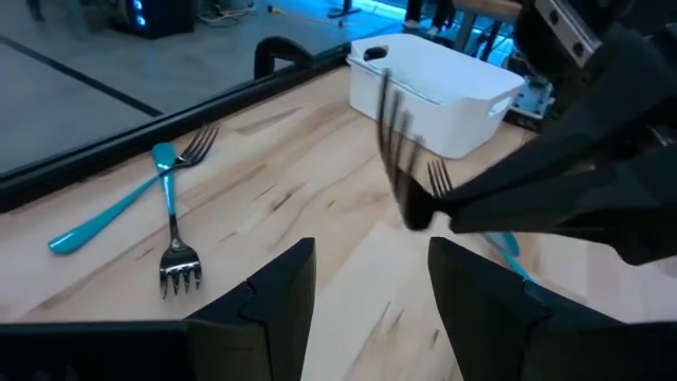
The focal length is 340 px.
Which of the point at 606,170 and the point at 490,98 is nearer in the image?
the point at 606,170

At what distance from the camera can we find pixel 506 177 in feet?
0.381

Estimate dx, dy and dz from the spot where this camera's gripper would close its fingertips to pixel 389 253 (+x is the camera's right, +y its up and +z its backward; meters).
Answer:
(0.029, -0.029, -0.170)

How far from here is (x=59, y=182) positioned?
278mm

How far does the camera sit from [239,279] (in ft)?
0.791

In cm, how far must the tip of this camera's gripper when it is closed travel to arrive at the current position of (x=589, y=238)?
8.9

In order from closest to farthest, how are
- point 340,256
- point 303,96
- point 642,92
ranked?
1. point 642,92
2. point 340,256
3. point 303,96

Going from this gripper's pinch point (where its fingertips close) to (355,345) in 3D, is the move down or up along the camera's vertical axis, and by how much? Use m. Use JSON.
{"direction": "down", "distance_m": 0.077}

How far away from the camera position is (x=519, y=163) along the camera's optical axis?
0.382ft

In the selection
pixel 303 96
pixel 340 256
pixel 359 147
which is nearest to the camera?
pixel 340 256

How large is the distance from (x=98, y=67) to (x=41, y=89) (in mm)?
444

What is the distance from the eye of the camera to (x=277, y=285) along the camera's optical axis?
72 mm

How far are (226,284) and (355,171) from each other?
0.178 m

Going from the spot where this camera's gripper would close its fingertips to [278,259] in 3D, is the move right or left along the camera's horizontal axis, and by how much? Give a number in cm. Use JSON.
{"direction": "left", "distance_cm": 2.6}

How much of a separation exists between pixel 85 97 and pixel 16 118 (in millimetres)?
360

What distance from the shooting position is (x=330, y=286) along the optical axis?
0.248m

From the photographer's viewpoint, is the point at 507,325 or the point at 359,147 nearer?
the point at 507,325

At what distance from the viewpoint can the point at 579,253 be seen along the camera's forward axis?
1.026 ft

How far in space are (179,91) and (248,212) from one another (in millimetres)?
2344

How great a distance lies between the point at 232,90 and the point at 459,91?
0.303 metres

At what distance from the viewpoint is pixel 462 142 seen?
39.3cm

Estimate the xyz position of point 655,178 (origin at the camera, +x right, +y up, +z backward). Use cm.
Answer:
(9.5, 0.5, -10.2)

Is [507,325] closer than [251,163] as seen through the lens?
Yes

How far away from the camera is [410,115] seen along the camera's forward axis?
1.330ft

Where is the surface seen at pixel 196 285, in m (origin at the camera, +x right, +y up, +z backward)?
(-0.099, -0.062, -0.231)

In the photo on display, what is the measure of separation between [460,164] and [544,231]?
0.956 feet

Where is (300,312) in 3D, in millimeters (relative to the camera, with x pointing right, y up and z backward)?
(-10, -29, -83)
